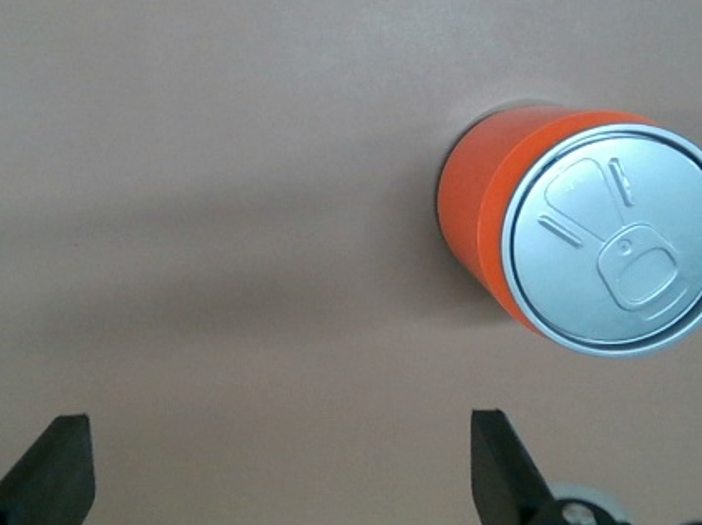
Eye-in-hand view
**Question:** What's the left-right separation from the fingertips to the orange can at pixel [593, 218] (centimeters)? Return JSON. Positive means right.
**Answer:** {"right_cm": 19.5}

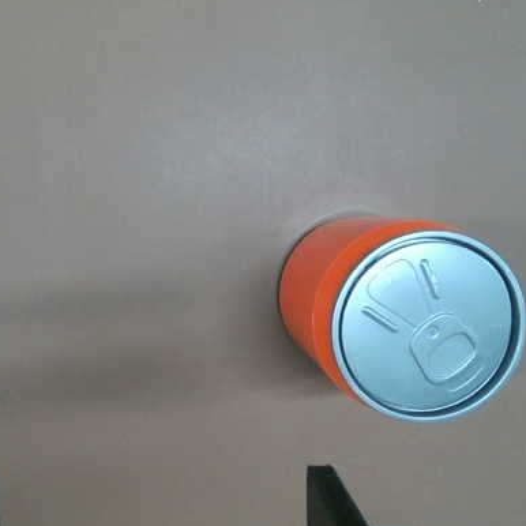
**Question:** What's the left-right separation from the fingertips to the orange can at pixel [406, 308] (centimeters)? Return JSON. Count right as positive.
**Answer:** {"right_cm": 19.5}

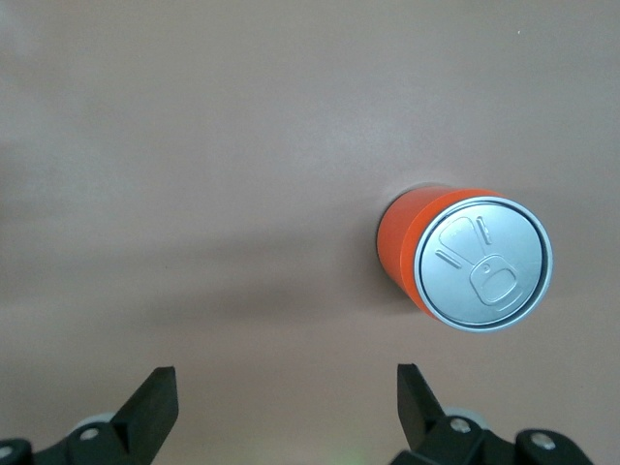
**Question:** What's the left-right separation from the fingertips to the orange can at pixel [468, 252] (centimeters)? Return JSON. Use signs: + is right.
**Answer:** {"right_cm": 19.5}

